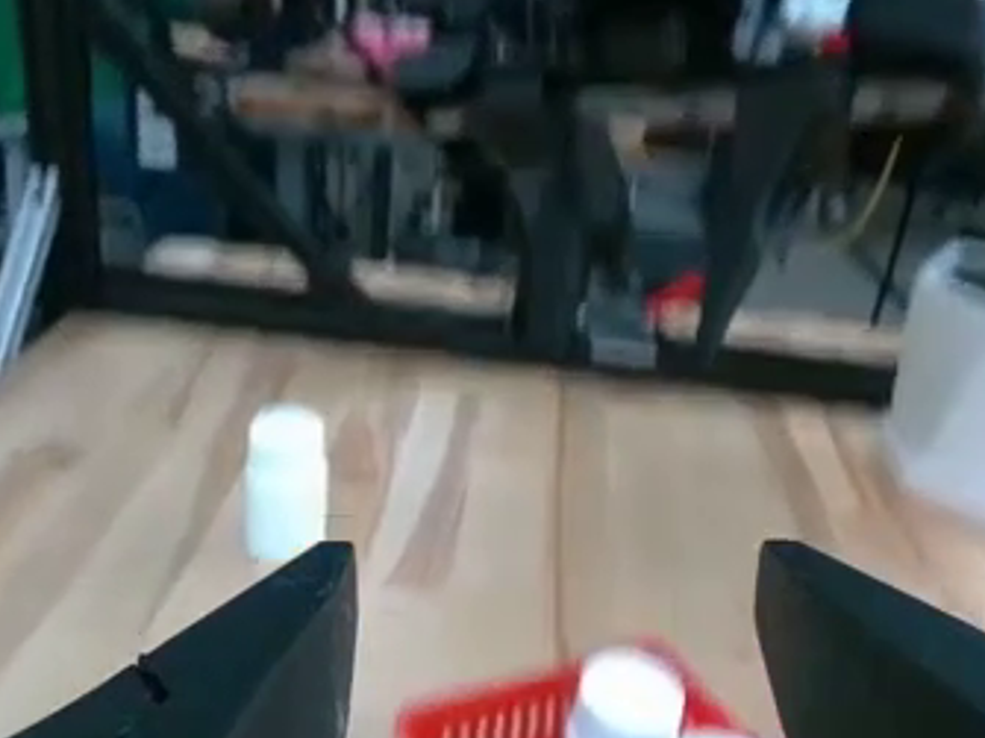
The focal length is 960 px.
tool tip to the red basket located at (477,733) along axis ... 18.3cm
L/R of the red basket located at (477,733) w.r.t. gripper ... Left
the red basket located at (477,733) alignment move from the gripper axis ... Left 1.5cm, then down 16.3cm
